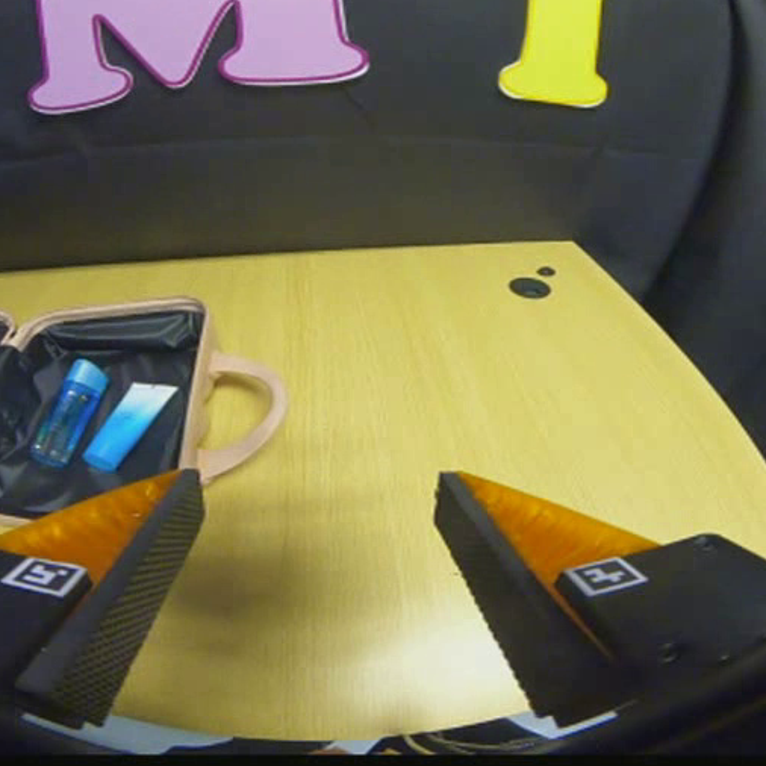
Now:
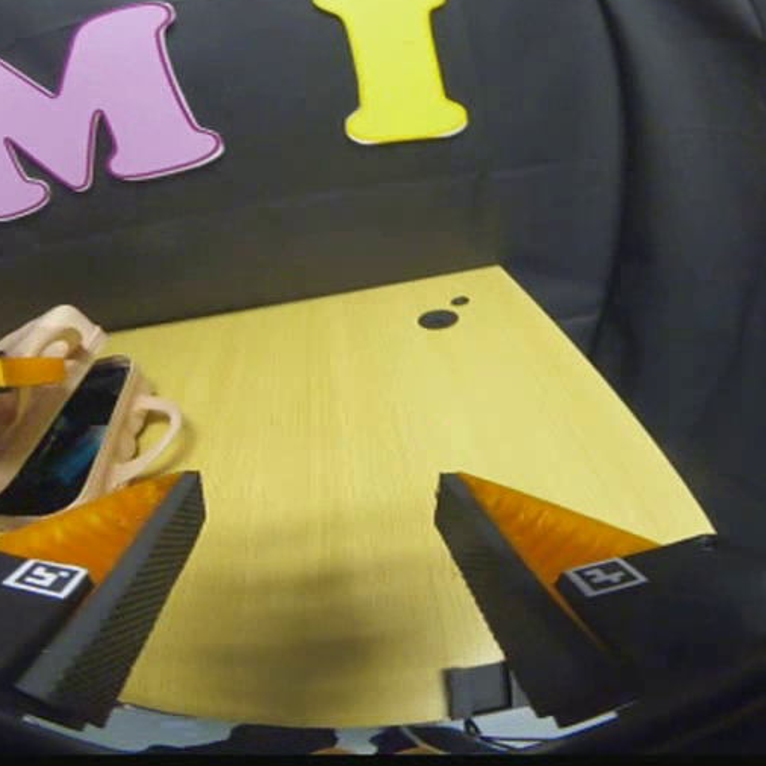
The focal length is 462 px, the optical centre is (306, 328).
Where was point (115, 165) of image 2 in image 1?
[231, 65]
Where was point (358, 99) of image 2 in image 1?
[519, 52]
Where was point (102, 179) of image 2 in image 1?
[206, 78]
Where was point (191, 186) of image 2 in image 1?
[309, 106]
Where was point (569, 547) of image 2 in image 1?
on the gripper
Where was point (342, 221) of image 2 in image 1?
[464, 179]
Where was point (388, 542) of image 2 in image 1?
hidden
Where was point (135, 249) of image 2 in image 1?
[224, 164]
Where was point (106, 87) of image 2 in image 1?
out of view
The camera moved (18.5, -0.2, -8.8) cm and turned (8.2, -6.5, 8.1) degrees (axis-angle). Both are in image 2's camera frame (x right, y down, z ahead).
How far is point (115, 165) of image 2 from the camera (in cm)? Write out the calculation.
Match in image 1: (231, 65)
Lens distortion: too large to triangulate
Depth ~ 52.4 cm
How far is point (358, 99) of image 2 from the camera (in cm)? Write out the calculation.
Match in image 1: (519, 52)
Lens distortion: too large to triangulate
Depth ~ 49.7 cm
